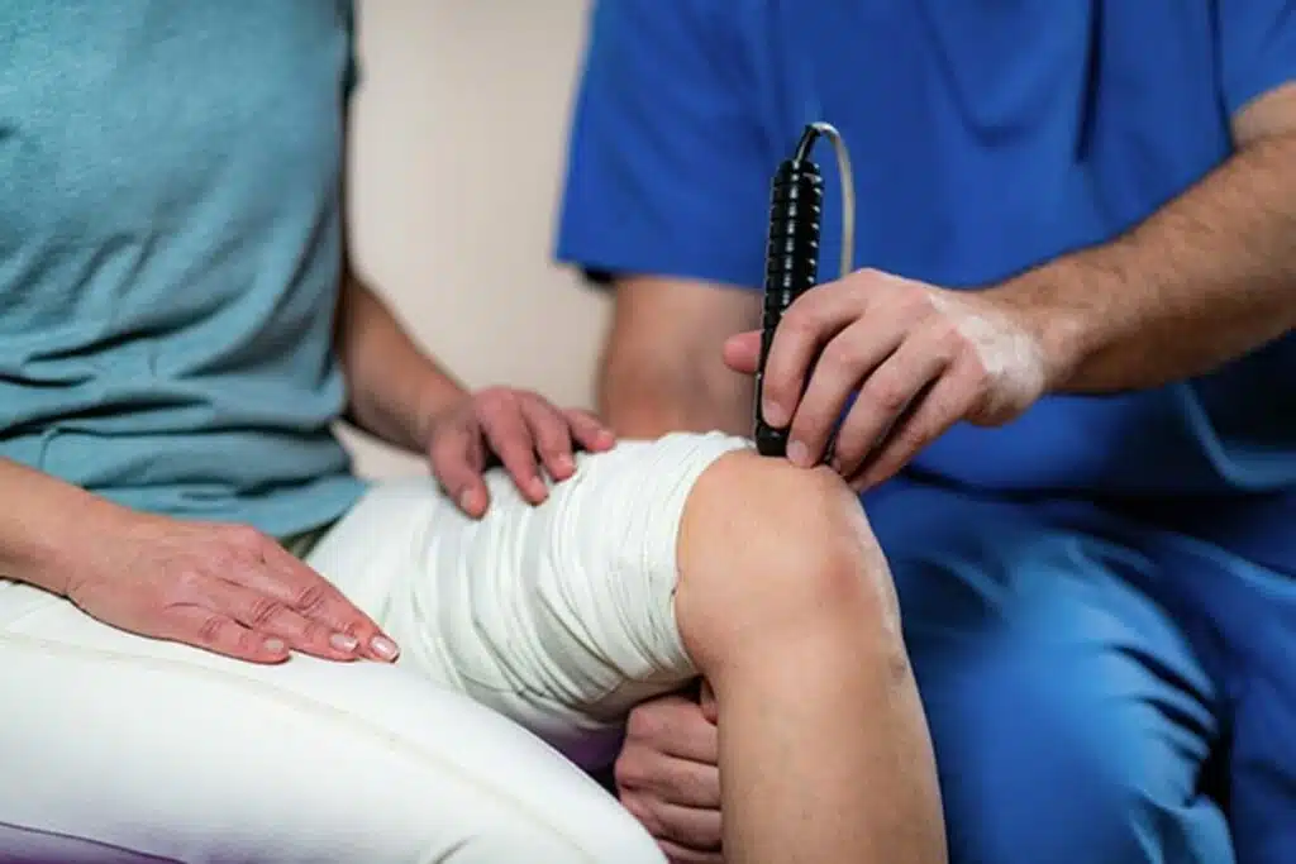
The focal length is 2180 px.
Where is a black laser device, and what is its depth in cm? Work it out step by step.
Position in the image: (796, 251)
Edge pixels: (760, 452), (822, 123)
Apparent size = sqrt((822 - 760)^2 + (452 - 123)^2) = 335 px
Real size ≈ 17.0 cm
Distance = focal length * real size / apparent size = 2180 * 17.0 / 335 = 110.6 cm
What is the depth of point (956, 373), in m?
1.055
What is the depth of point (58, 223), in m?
1.207
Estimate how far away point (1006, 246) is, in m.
1.390
